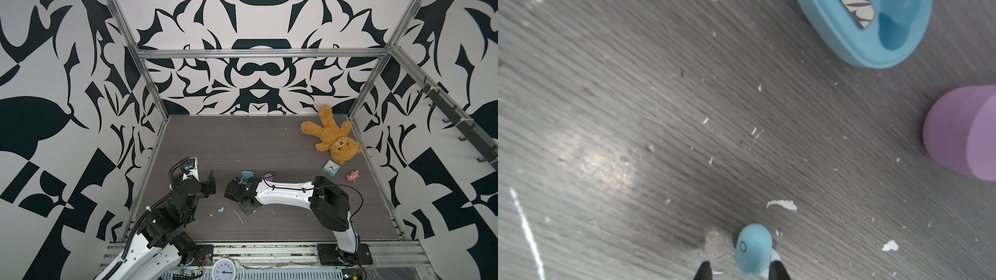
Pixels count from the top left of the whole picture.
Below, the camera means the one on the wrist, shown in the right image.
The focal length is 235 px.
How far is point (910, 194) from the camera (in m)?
0.130
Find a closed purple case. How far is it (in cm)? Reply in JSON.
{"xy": [995, 134], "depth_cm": 10.1}
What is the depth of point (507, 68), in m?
0.077
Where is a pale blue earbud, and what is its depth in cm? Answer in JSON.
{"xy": [753, 250], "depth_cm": 10.1}
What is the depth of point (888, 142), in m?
0.119
